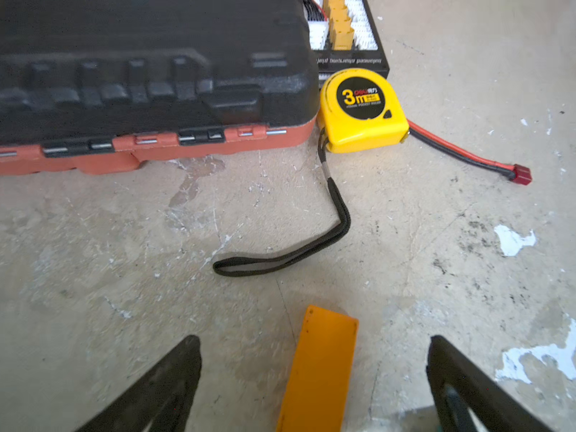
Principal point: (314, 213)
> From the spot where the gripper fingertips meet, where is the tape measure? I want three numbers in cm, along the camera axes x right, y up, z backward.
(3.4, 11.6, -7.2)
